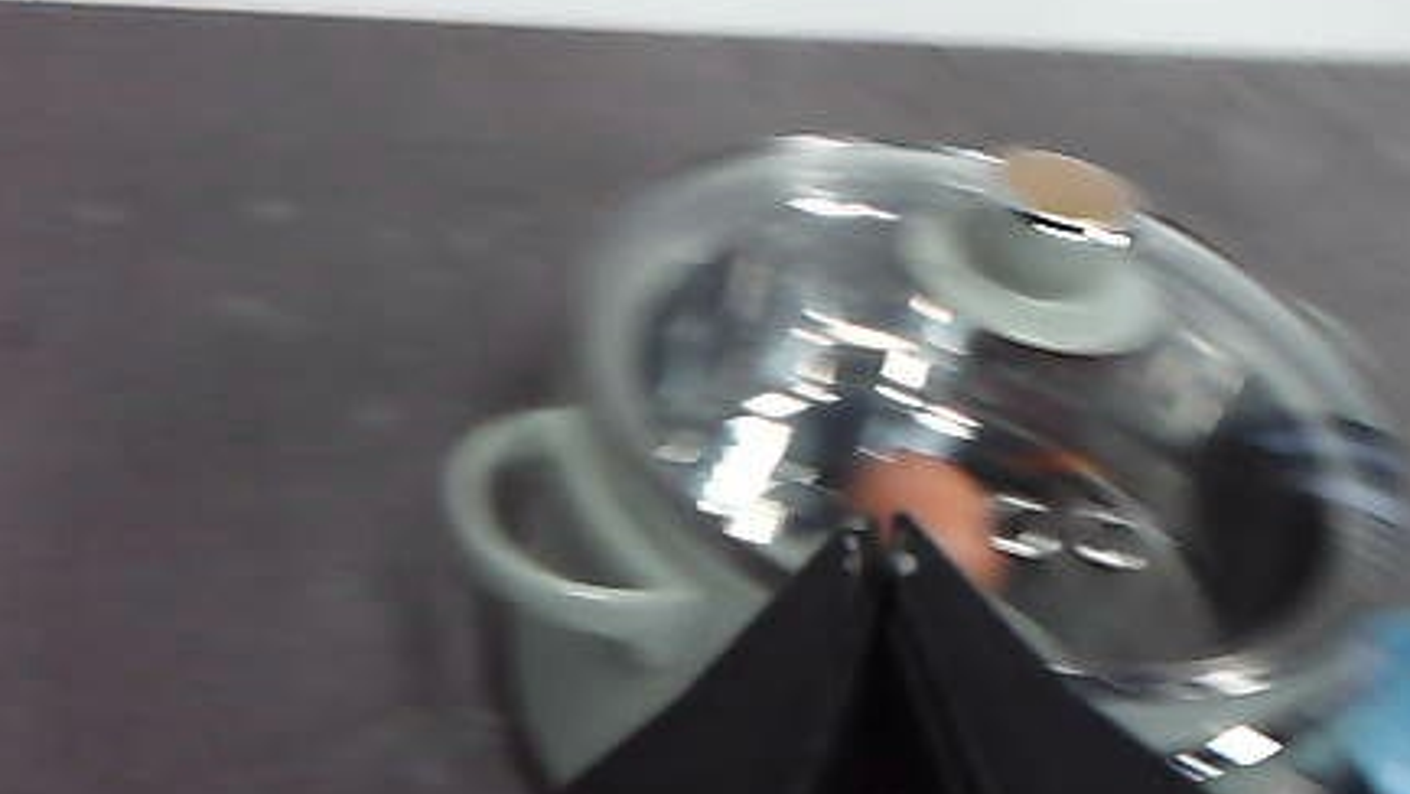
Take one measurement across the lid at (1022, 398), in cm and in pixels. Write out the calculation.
True size: about 23.4 cm
Edge pixels: (594, 260), (1406, 522)
Apparent size = sqrt((1406 - 594)^2 + (522 - 260)^2) = 853 px
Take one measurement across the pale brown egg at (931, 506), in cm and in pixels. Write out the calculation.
True size: about 4.4 cm
Edge pixels: (862, 469), (988, 536)
Apparent size = sqrt((988 - 862)^2 + (536 - 469)^2) = 143 px
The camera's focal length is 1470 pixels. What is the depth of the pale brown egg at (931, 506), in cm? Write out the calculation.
Depth = focal length * true size / apparent size = 1470 * 4.4 / 143 = 45.2 cm
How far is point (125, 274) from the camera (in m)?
0.574
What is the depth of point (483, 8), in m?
0.845
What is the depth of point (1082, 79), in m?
0.938
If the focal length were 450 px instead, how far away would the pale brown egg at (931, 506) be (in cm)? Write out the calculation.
Depth = focal length * true size / apparent size = 450 * 4.4 / 143 = 13.8 cm
